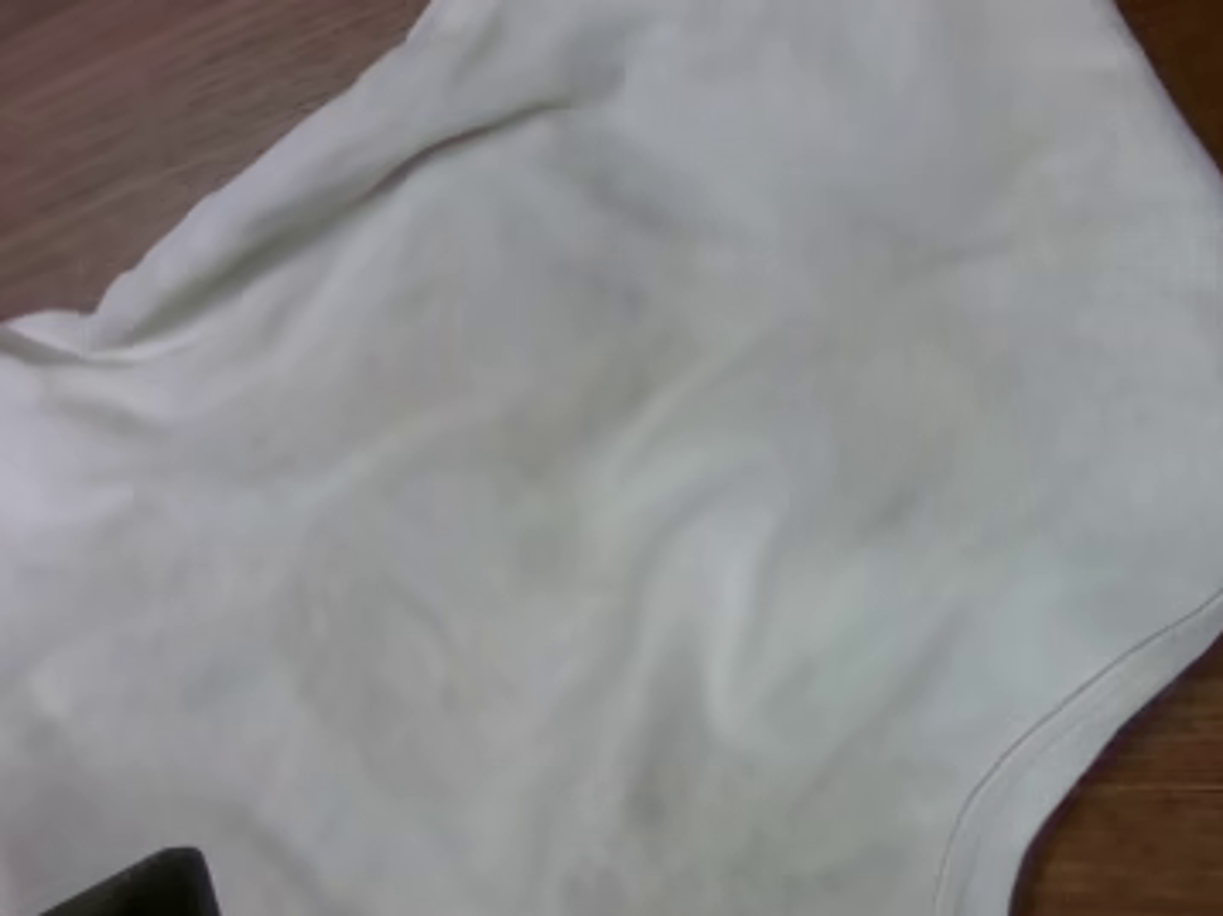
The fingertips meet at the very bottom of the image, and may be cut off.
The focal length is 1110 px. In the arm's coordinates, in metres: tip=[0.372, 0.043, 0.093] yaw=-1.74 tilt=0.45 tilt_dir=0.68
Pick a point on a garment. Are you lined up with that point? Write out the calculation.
Garment: at (579, 551)
Where the gripper would land: (985, 629)
Gap right in the picture ≈ -0.081 m
Gap up in the picture ≈ 0.007 m
Picture right, in the arm's axes = (cos(yaw), sin(yaw)) = (cos(-1.74), sin(-1.74)) = (-0.168, -0.986)
Picture up, in the arm's axes = (-sin(yaw), cos(yaw)) = (0.986, -0.168)
Move = gap right × picture right + gap up × picture up = -0.081 × (-0.168, -0.986) + 0.007 × (0.986, -0.168) = (0.021, 0.079) m
New position = tip + move = (0.372, 0.043) + (0.021, 0.079) = (0.393, 0.122) m
Length of the move = √(0.021² + 0.079²) = 0.082 m
Lined up (within 0.02 m)? 0.082 ≥ 0.02, so no
